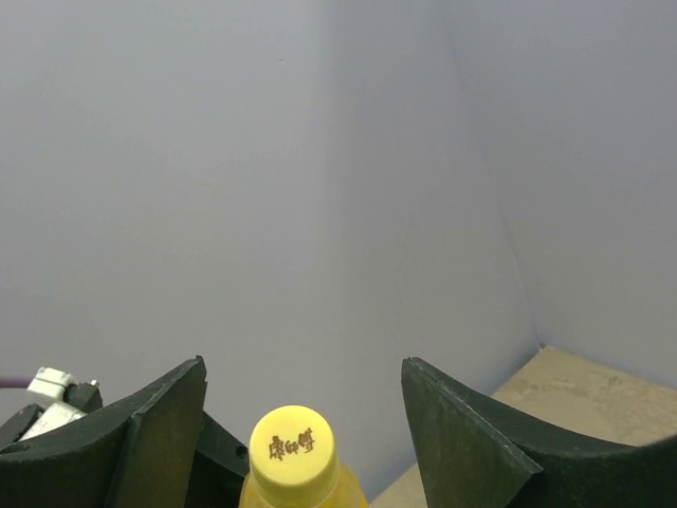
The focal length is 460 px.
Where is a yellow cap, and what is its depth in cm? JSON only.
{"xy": [294, 466], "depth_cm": 15.1}
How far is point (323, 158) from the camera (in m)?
0.687
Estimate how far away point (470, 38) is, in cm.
72.1
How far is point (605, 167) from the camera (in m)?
0.642
